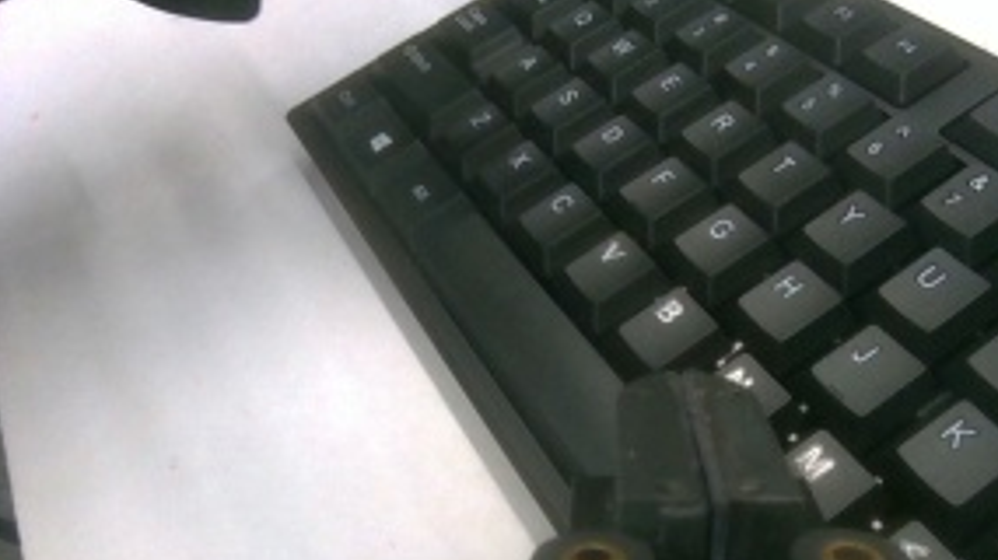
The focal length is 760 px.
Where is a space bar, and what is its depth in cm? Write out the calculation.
Position in the image: (558, 383)
Endpoints: (487, 369), (564, 315)
Apparent size = √((564 - 487)² + (369 - 315)²) = 94 px
Actual size ≈ 1.8 cm
Distance = focal length × actual size / apparent size = 760 × 1.8 / 94 = 14.6 cm
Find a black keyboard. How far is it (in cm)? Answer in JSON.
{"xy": [681, 166], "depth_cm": 15.4}
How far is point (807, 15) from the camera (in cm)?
16.9
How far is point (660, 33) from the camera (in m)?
0.182
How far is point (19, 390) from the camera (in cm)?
18.6
